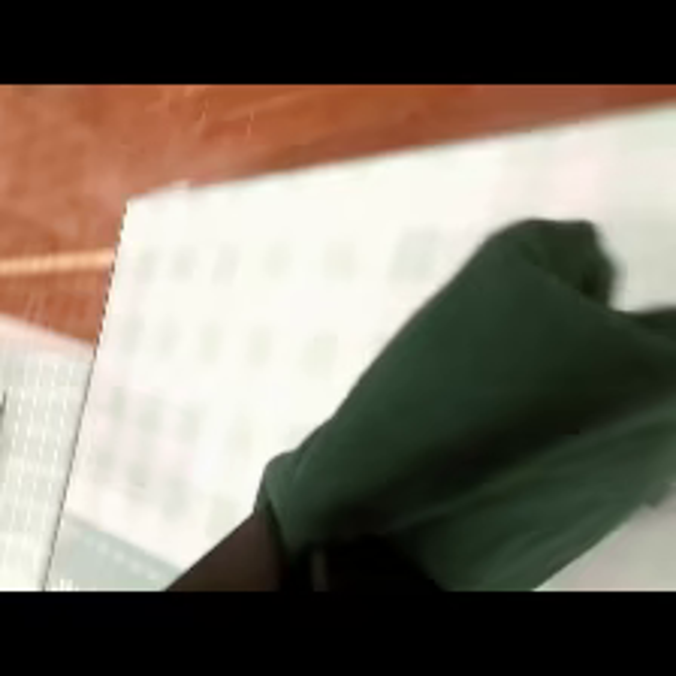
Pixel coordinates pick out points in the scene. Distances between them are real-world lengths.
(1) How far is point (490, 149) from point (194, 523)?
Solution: 16.4 in
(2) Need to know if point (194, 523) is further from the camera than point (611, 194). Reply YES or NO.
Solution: YES
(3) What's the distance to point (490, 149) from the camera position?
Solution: 19.2 in
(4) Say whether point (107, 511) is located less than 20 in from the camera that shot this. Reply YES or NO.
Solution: NO
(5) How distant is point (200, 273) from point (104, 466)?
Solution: 10.0 in
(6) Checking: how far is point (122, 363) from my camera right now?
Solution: 31.7 in
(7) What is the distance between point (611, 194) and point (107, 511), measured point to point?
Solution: 23.6 in
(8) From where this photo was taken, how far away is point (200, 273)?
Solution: 28.4 in
